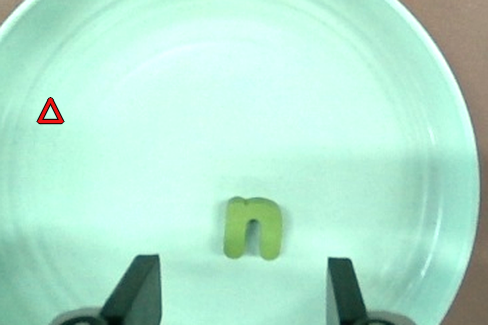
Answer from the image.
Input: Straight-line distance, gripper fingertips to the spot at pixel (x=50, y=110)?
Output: around 0.106 meters
